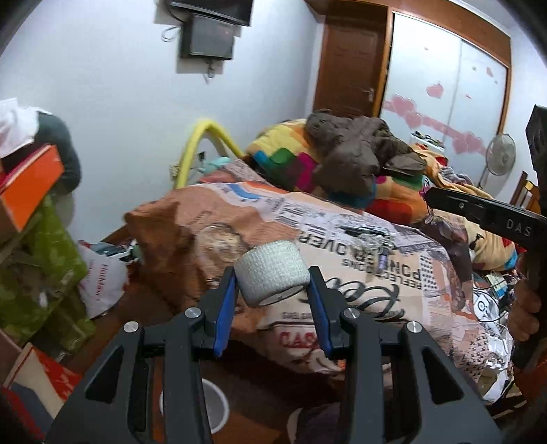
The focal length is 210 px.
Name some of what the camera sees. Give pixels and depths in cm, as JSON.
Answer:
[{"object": "bed", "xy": [394, 259], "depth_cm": 46.5}, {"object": "white tape roll", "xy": [273, 275], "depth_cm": 9.8}]

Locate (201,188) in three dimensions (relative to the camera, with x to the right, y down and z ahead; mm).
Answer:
(-196, -93, 555)

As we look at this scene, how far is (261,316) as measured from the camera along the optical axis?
1.294 feet

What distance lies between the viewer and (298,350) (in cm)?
36.2

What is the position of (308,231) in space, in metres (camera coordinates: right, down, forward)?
(0.088, 0.023, 0.528)

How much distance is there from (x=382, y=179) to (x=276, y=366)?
0.776 m

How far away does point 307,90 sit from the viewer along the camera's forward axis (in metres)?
2.573

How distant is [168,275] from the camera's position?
1.573 ft

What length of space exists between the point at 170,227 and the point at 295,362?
40.1 centimetres

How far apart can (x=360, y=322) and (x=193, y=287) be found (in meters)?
0.399

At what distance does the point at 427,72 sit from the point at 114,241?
9.832ft

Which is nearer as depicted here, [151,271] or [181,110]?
[151,271]

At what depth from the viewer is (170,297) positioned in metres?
0.532

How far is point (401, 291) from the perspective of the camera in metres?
0.385

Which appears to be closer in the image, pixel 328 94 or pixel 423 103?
pixel 423 103

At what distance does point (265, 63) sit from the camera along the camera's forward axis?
60.56 inches

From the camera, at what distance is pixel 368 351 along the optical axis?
56 millimetres
